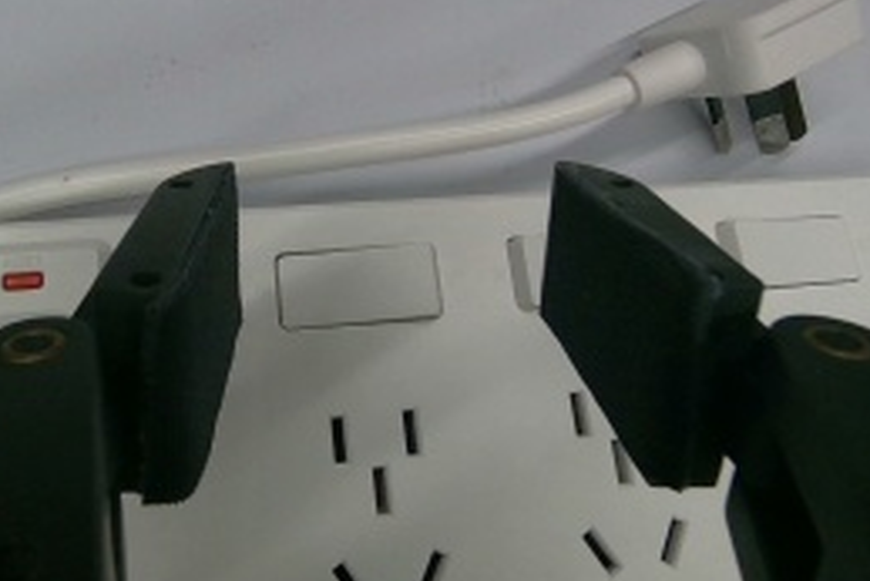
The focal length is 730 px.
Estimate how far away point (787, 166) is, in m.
0.179
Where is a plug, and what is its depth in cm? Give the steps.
Pixel: (767, 41)
Edges: (701, 96), (857, 18)
Size in the image = √((857 − 701)² + (96 − 18)²) = 174 px
True size ≈ 3.5 cm
Distance = focal length × true size ÷ size in the image = 730 × 3.5 ÷ 174 = 14.7 cm
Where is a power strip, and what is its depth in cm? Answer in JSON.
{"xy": [844, 280], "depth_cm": 14.5}
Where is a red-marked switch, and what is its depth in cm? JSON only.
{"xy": [25, 277], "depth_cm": 12.4}
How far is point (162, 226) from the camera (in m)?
0.086
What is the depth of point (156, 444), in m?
0.074
